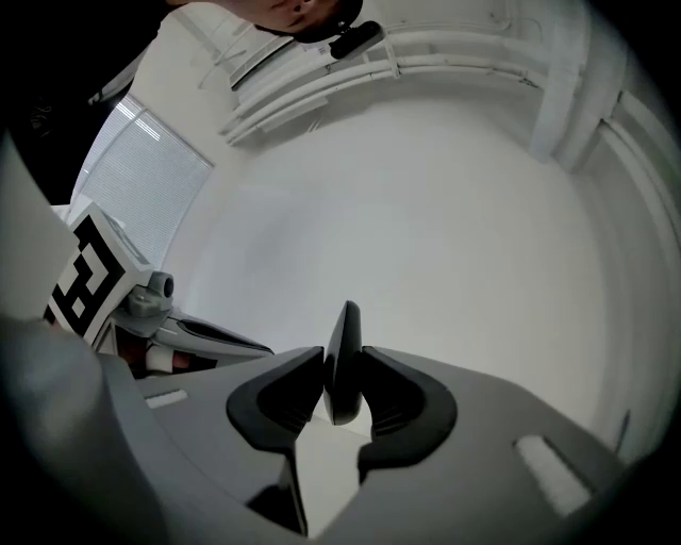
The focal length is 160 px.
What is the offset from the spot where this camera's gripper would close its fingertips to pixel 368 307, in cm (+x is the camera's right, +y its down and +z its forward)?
(10.0, 8.3, 44.5)

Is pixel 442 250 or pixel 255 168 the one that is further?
pixel 255 168

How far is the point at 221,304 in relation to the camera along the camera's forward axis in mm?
908

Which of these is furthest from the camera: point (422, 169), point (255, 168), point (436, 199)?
point (255, 168)

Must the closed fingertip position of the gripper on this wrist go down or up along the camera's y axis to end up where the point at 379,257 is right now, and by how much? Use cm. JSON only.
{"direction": "up", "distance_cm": 9.6}

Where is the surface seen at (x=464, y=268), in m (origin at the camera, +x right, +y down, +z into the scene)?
(0.409, 0.001, 0.463)

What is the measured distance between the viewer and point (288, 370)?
70 mm

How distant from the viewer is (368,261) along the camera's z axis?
609 mm

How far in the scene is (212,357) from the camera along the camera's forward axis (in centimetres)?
9.3

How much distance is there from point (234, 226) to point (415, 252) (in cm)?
135.7

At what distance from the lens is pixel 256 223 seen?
1031 mm

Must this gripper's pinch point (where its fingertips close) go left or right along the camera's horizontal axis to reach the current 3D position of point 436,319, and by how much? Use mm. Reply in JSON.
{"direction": "right", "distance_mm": 305}

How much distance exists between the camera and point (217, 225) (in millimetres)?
1381

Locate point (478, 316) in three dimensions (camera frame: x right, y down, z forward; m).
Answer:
(0.423, 0.150, 0.401)

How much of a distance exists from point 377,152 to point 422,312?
0.877 meters

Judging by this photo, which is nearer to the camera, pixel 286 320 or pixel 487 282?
pixel 487 282

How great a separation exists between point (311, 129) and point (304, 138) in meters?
0.185

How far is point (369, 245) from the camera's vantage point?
0.629 metres

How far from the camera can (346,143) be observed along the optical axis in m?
0.957

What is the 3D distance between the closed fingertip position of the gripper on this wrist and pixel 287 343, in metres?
0.625

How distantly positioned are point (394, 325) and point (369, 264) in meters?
0.237

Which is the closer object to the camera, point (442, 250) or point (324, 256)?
point (442, 250)

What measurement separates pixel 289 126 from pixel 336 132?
106.5 centimetres

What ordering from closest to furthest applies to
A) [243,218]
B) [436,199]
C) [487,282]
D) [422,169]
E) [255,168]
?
[487,282]
[436,199]
[422,169]
[243,218]
[255,168]

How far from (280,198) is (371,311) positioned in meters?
0.944

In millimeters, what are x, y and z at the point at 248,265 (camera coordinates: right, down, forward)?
(-577, -18, 904)

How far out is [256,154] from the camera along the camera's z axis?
1.686 m
